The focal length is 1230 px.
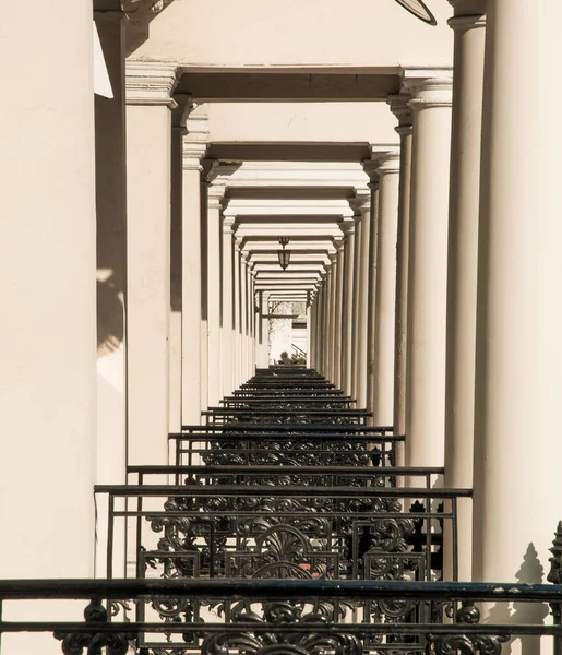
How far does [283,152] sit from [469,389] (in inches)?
479

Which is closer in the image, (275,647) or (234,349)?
(275,647)

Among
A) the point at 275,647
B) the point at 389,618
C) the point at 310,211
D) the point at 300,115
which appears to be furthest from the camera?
the point at 310,211

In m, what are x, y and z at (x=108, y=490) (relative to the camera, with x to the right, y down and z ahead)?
(-1.20, 1.13, 8.54)

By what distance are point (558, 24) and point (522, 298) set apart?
62.7 inches

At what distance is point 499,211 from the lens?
7.22 meters

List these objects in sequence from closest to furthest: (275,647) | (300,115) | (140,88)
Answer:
(275,647) → (140,88) → (300,115)

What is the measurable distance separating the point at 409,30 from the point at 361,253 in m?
11.6

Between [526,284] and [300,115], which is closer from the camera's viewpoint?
[526,284]

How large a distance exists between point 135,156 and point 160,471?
4.02 m

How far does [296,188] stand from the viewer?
1041 inches

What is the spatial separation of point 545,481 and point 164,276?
6760mm

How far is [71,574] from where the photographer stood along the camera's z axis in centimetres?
645

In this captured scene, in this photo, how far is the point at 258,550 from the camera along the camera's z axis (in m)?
8.78

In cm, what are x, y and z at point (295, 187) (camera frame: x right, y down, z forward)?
(30, -293, 2575)

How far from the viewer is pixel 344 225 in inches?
1235

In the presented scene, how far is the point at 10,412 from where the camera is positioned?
20.0ft

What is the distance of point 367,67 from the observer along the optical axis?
14.1 metres

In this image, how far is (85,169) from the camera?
666 centimetres

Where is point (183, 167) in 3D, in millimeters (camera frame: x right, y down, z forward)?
(-1440, -2371, 18266)

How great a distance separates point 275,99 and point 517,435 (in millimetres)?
10274

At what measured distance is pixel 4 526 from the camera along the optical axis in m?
6.09

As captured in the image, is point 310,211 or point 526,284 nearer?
point 526,284
